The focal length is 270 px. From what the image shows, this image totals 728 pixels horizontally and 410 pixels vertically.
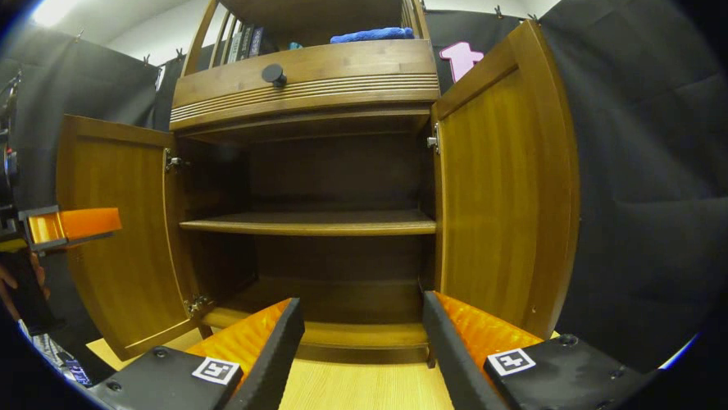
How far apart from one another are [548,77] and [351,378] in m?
0.634

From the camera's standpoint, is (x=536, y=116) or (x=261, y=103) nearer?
(x=536, y=116)

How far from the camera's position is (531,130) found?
0.513 ft

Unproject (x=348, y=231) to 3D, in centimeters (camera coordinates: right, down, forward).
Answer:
(-2.6, 5.2, 44.8)

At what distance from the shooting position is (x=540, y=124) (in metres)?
0.143

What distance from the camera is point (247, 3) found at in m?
0.539

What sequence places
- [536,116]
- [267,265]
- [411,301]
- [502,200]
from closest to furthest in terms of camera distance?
[536,116] → [502,200] → [411,301] → [267,265]

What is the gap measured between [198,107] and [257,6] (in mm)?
519

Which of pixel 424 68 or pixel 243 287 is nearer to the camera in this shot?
pixel 424 68

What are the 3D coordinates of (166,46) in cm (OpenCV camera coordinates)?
(-117.5, -104.6, 93.2)

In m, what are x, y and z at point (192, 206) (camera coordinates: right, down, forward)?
(-0.411, 0.010, 0.535)

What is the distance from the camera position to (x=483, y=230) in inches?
10.51

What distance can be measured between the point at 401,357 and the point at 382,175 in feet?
1.865

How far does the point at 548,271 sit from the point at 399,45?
465mm

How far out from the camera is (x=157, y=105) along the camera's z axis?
0.868 metres

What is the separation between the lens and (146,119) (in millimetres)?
879

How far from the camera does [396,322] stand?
559 millimetres

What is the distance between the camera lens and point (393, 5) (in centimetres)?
60.5

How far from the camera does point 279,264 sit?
33.36 inches

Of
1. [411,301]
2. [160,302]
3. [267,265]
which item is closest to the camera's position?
[160,302]

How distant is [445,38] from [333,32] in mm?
484

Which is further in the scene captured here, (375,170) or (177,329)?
(375,170)

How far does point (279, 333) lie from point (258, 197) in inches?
30.29
